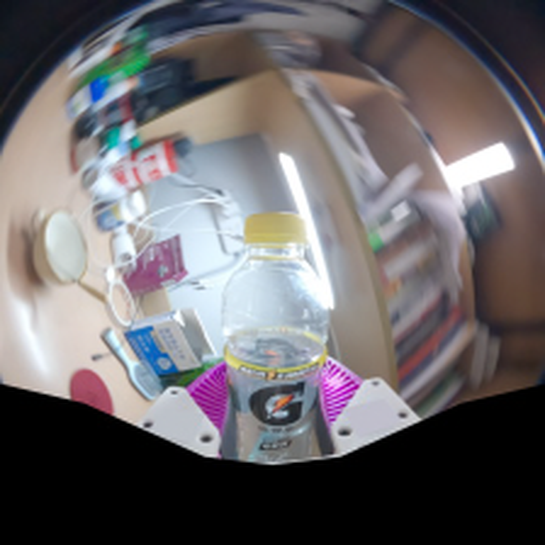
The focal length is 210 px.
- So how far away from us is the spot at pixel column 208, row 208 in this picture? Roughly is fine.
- ~59 cm
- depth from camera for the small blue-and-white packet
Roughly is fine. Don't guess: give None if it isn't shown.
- ~36 cm
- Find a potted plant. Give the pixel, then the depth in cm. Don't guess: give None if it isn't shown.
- None
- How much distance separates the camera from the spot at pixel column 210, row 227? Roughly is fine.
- ~59 cm
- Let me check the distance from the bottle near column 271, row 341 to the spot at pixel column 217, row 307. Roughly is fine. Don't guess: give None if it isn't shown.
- ~55 cm
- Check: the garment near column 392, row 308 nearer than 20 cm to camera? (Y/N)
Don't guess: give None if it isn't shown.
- None
